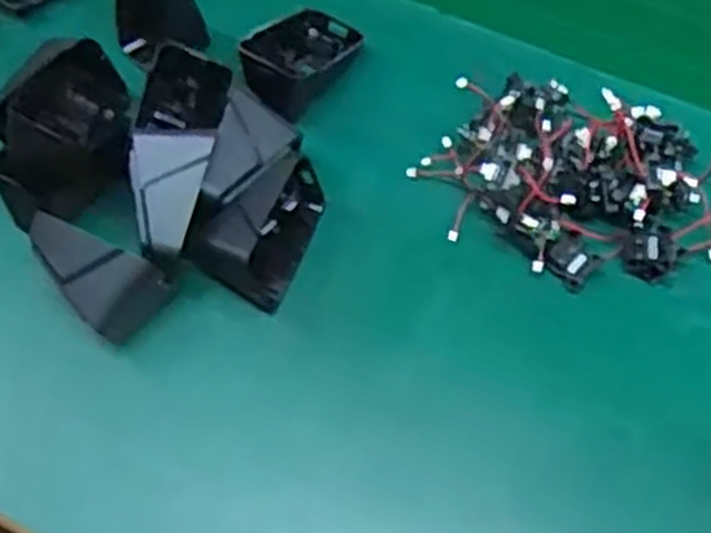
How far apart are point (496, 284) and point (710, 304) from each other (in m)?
0.101

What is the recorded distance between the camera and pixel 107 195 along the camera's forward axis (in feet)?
1.637

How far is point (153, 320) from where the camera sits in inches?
17.80

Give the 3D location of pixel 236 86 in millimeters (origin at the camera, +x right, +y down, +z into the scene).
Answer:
(-61, -92, 489)

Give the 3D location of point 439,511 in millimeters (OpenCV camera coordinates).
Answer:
(37, 108, 421)

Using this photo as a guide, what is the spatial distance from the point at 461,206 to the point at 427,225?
1.9cm

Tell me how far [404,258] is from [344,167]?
0.060 meters

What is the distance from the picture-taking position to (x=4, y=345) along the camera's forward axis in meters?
0.451

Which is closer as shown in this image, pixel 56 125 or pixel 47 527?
pixel 47 527

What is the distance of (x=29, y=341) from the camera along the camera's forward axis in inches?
17.77

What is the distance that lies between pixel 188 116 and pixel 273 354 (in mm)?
141

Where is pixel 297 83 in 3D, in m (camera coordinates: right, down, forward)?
(-0.030, -0.096, 0.502)

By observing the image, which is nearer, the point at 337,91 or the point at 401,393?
the point at 401,393

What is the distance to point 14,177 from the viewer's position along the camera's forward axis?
455 millimetres

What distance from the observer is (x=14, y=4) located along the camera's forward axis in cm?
54.1

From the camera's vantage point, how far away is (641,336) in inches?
17.66

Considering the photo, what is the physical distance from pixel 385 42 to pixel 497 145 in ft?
0.312

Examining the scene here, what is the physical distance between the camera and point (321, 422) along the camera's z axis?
1.457 ft

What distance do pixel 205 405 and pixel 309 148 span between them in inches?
5.61

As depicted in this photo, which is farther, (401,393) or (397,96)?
(397,96)

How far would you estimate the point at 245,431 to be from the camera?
444mm
